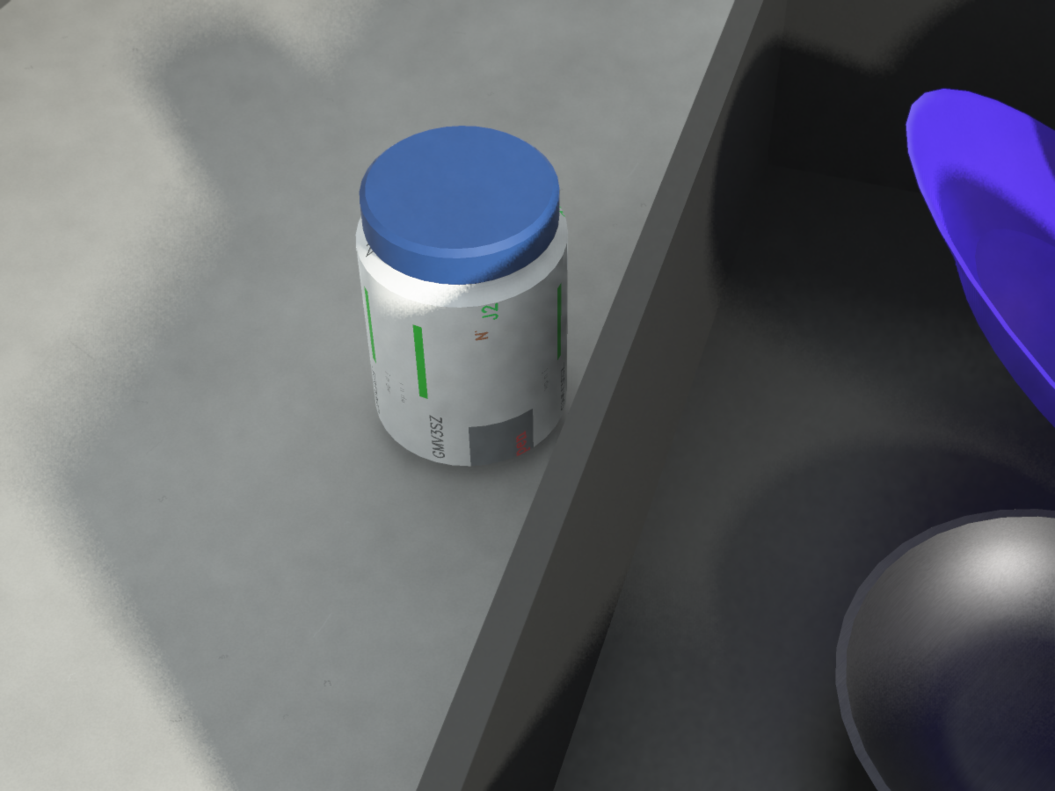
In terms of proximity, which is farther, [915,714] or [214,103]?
[214,103]

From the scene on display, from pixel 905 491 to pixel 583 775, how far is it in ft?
0.504

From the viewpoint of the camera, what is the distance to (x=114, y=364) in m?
0.597

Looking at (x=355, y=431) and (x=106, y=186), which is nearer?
(x=355, y=431)

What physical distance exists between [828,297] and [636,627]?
168mm

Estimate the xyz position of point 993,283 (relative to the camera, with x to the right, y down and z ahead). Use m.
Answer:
(0.136, -0.033, 0.472)

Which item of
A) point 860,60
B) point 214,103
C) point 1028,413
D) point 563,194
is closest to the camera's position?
point 1028,413

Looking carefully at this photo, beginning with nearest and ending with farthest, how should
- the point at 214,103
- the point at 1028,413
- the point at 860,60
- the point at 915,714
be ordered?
the point at 915,714 → the point at 1028,413 → the point at 860,60 → the point at 214,103

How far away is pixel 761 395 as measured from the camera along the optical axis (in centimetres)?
57.8

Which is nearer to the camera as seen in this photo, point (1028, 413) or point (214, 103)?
point (1028, 413)

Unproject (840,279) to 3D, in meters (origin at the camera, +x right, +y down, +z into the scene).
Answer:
(0.119, -0.044, 0.617)

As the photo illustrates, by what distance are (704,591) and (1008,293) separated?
0.134 meters

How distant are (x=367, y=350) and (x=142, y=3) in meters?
0.254

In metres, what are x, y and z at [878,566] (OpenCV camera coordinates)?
(0.106, 0.052, 0.490)

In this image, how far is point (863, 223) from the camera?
0.638 metres

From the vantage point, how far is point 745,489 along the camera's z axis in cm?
54.9

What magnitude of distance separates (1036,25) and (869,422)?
156 millimetres

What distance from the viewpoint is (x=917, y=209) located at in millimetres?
643

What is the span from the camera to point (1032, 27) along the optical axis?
58.2cm

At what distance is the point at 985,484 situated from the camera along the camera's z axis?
0.549 m

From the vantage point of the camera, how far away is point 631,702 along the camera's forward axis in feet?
1.621

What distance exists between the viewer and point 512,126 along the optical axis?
687 mm

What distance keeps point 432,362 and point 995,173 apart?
0.189 meters
